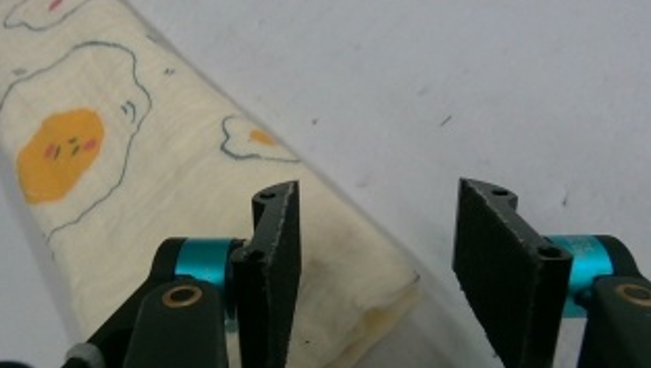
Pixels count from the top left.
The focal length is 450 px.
- Tell me the distance from the viewpoint to the point at <42, 46>.
a: 34.4 centimeters
b: 21.7 centimeters
- b: 21.7 centimeters
- how far between the point at <516, 190> and the point at <42, 46>
a: 97.0 centimeters
b: 46.1 centimeters
c: 10.4 centimeters
d: 21.9 centimeters
- d: 21.9 centimeters
- How far away from the viewer does the point at <238, 69> sit?
a: 18.1 centimeters
b: 31.6 centimeters
- a: 18.1 centimeters
